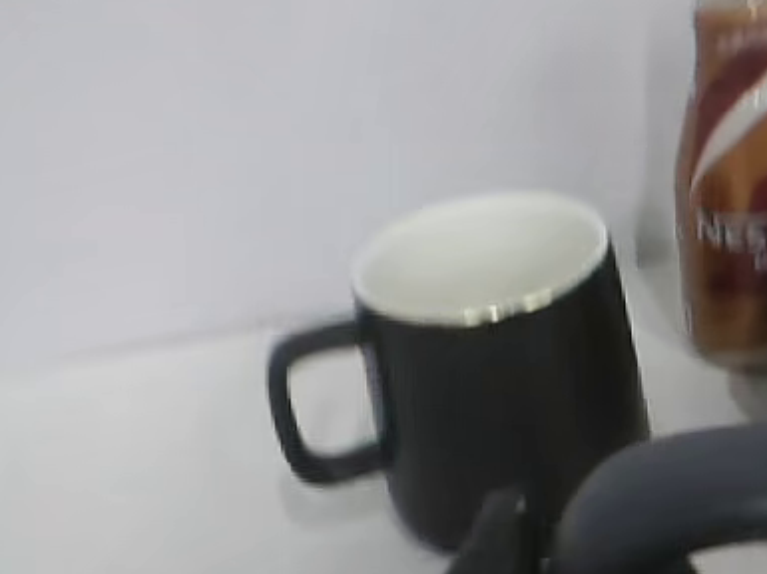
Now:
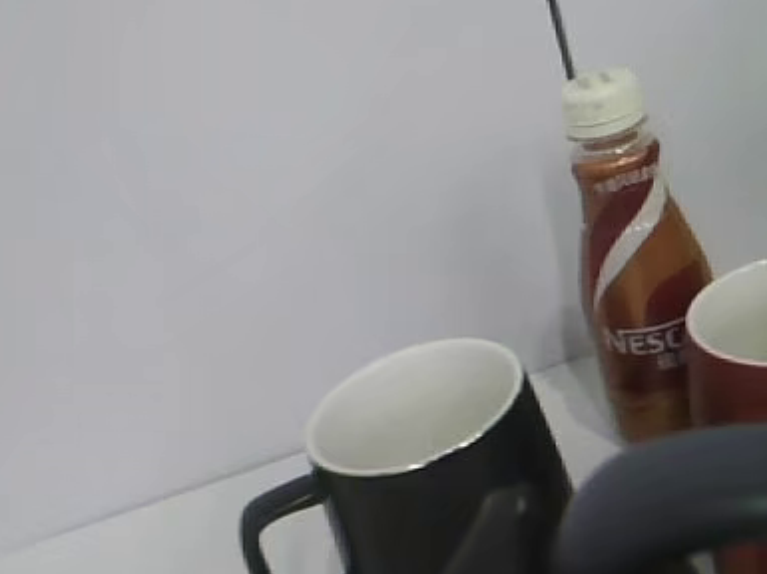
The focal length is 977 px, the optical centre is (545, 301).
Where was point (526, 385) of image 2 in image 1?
[610, 254]
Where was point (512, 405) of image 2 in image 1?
[592, 273]
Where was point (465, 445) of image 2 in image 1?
[531, 309]
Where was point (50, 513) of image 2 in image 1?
[70, 335]
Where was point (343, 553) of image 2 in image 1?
[378, 409]
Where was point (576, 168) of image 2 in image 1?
[698, 15]
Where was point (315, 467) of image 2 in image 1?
[360, 305]
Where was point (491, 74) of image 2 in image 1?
out of view
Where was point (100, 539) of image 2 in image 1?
[118, 370]
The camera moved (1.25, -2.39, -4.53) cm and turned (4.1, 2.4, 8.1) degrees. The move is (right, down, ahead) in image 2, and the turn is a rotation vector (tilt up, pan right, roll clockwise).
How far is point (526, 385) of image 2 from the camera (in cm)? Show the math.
In image 1: (610, 254)
Lens distortion: small
Corrected for the turn = (610, 254) rotated by (-4.1, -2.4, -8.1) degrees = (567, 318)
Disparity in y = 318 − 385 = -67 px
Pixels from centre = 318 − 301 = 17 px
Depth = (focal length × move down − pixels from centre × move ahead) ÷ disparity = (977 × (-2.39) − 17 × (-4.53)) ÷ (-67) = (-2335.03 − (-77.01)) ÷ (-67) = -2258.02 ÷ (-67) = 33.7 cm
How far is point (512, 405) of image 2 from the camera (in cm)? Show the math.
In image 1: (592, 273)
Lens distortion: small
Corrected for the turn = (592, 273) rotated by (-4.1, -2.4, -8.1) degrees = (552, 339)
Disparity in y = 339 − 405 = -66 px
Pixels from centre = 339 − 301 = 38 px
Depth = (focal length × move down − pixels from centre × move ahead) ÷ disparity = (977 × (-2.39) − 38 × (-4.53)) ÷ (-66) = (-2335.03 − (-172.14)) ÷ (-66) = -2162.89 ÷ (-66) = 32.8 cm
